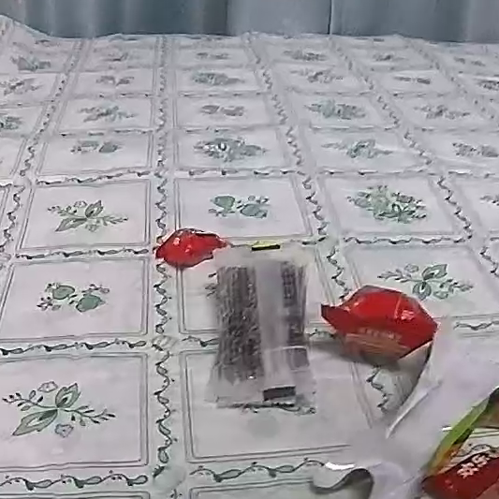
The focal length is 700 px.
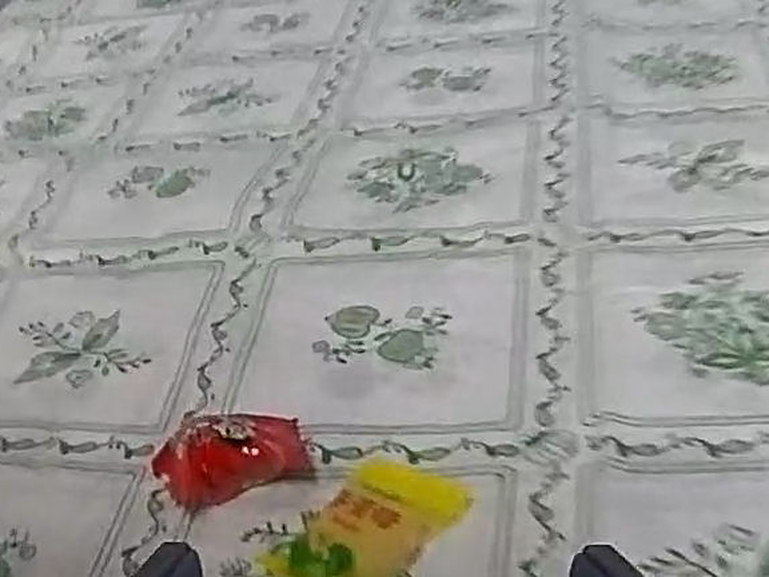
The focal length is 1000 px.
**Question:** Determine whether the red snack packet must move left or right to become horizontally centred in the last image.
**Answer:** right

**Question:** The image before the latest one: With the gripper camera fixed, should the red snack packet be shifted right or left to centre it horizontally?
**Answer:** left

